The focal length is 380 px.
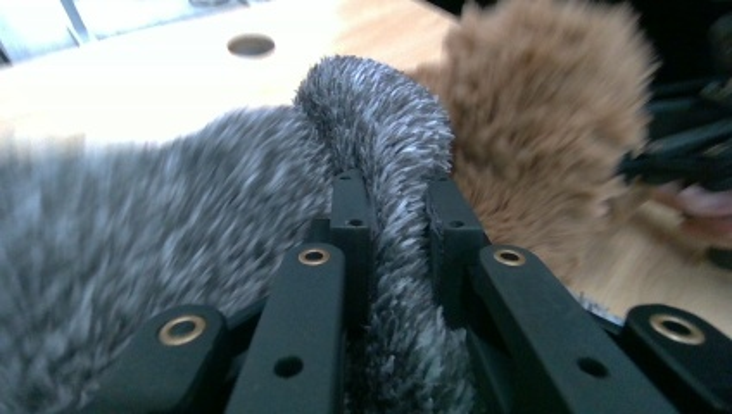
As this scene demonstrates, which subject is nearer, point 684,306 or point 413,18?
point 684,306

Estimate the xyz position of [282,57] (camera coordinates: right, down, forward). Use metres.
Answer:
(-0.086, -0.153, 0.383)

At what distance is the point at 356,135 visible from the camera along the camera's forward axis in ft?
0.36

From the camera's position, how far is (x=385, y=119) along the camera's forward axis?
107mm

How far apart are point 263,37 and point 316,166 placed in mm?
349

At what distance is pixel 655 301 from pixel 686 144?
107mm

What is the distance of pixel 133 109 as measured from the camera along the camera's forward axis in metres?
0.31

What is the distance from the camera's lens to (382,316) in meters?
0.08

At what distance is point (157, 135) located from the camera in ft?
0.97

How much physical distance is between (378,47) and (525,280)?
0.39 metres

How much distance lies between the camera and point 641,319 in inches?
2.39

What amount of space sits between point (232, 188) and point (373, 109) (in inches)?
1.87

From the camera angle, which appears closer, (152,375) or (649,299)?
(152,375)

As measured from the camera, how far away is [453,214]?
85 mm

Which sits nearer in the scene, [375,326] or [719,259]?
[375,326]

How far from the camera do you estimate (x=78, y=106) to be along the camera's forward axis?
307 millimetres

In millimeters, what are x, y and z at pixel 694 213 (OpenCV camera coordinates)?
(189, 3, 214)

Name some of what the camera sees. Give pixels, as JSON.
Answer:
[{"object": "brown plush toy", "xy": [544, 121]}]
